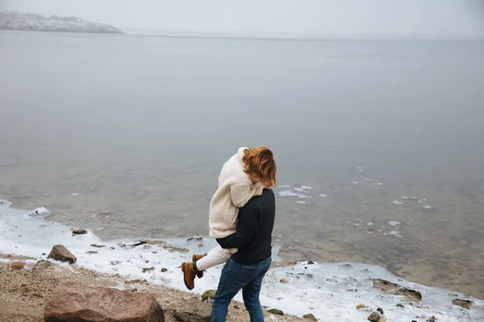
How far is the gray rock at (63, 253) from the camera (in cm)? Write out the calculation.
Edge pixels: (48, 254), (76, 261)
Actual size ≈ 25.4 cm
Size in pixels = √((76 − 48)² + (261 − 254)²) = 29 px
Focal length ≈ 590 px
Distance = focal length × actual size / size in pixels = 590 × 25.4 / 29 = 516.8 cm
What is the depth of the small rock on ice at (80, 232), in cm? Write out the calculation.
Edge pixels: (71, 232), (87, 231)
Actual size ≈ 16.3 cm
Size in pixels = √((87 − 71)² + (232 − 231)²) = 16 px
Distance = focal length × actual size / size in pixels = 590 × 16.3 / 16 = 601.1 cm
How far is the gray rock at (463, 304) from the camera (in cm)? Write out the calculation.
Edge pixels: (451, 300), (471, 305)
Actual size ≈ 18.1 cm
Size in pixels = √((471 − 451)² + (305 − 300)²) = 21 px
Distance = focal length × actual size / size in pixels = 590 × 18.1 / 21 = 508.5 cm
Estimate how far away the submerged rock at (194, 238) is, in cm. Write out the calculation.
Edge pixels: (187, 238), (203, 238)
Actual size ≈ 17.8 cm
Size in pixels = 203 − 187 = 16 px
Distance = focal length × actual size / size in pixels = 590 × 17.8 / 16 = 656.4 cm
